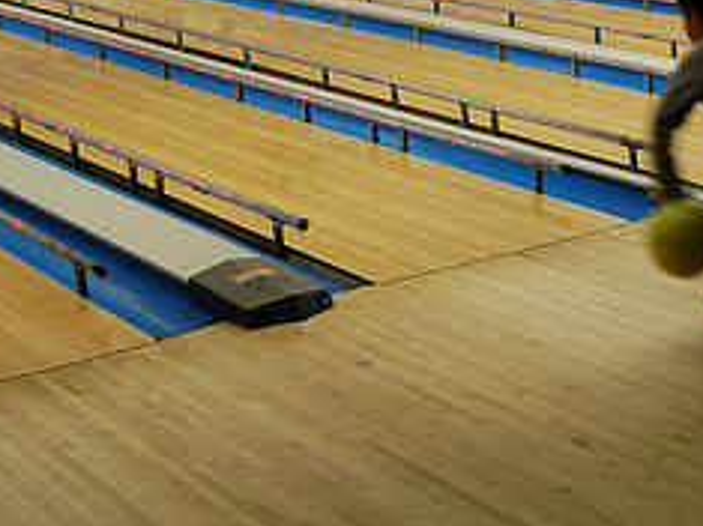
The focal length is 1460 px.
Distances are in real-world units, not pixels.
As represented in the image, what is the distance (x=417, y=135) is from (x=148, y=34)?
9.52 feet

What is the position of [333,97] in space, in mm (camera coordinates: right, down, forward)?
(-76, -718, 6330)

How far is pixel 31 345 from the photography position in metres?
3.72

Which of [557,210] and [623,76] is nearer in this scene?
[557,210]

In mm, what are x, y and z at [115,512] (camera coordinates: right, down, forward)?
(-422, 448, 2739)

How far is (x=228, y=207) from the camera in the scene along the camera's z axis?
5.00 m

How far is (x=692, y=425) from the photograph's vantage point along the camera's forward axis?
116 inches

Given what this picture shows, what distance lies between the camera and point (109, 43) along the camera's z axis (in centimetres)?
766

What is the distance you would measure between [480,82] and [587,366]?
12.1 ft

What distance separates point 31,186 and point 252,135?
1.13 metres

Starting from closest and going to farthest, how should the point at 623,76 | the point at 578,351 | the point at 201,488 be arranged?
the point at 201,488 → the point at 578,351 → the point at 623,76

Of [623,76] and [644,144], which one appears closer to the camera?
[644,144]

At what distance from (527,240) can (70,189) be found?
5.30 ft

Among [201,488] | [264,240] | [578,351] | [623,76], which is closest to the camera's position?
[201,488]

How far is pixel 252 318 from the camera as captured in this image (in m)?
3.70

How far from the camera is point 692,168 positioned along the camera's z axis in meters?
5.25

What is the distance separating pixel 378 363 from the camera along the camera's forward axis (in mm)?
3420

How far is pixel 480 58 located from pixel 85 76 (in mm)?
1973

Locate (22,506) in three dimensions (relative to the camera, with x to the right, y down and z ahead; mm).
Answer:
(-596, 442, 2788)

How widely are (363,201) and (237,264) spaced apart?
981mm

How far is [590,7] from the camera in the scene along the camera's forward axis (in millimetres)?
9062

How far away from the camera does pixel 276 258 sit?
4.43 meters

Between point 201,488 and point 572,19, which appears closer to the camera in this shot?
point 201,488
